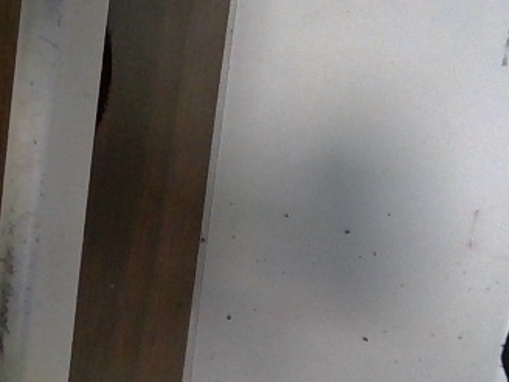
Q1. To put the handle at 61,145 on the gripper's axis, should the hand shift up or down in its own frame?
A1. It's up.

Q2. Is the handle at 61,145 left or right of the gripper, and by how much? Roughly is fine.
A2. Best guess: 3 cm to the left.

